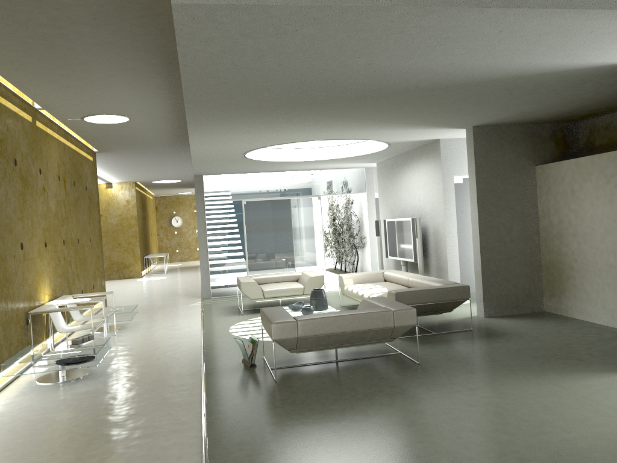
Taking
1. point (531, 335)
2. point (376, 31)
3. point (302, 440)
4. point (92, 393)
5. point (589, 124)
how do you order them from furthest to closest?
point (589, 124)
point (531, 335)
point (92, 393)
point (302, 440)
point (376, 31)

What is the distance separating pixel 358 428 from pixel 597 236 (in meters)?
4.43

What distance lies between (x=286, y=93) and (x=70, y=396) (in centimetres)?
352

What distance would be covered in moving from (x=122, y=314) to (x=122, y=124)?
314 cm

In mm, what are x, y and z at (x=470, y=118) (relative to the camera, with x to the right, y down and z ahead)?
(2078, -1451, 6863)

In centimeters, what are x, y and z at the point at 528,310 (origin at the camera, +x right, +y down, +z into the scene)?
(316, 114, 768)

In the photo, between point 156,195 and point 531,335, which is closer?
point 531,335

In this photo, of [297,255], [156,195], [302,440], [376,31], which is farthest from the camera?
[156,195]

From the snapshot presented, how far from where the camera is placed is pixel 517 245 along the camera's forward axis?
301 inches

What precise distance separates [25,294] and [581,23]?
6.26m

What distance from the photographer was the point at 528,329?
664 cm

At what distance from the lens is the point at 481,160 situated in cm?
753

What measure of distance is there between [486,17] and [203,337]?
5.65 m

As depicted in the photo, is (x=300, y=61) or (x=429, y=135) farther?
(x=429, y=135)

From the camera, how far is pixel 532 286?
7.69 metres

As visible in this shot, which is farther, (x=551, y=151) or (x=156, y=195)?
(x=156, y=195)

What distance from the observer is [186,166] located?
49.2ft

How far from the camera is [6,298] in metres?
5.76

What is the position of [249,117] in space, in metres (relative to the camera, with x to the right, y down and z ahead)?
(-0.65, -1.25, 5.89)

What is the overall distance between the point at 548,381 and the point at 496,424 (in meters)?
1.13

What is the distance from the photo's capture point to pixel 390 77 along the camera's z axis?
4.59 metres

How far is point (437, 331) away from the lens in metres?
6.84

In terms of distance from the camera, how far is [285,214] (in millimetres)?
12022
